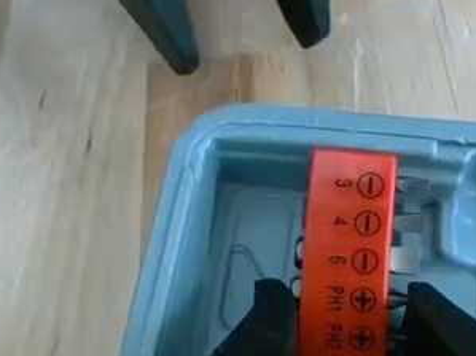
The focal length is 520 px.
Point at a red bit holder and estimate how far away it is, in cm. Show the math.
Position in the image: (344, 239)
Endpoints: (299, 276), (388, 280)
Apparent size = √((388 - 299)² + (280 - 276)²) = 89 px
Physical size ≈ 1.8 cm
Distance from the camera = focal length × physical size / apparent size = 520 × 1.8 / 89 = 10.5 cm
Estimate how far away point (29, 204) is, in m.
0.129
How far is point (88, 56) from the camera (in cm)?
14.4
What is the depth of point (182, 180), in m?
0.115
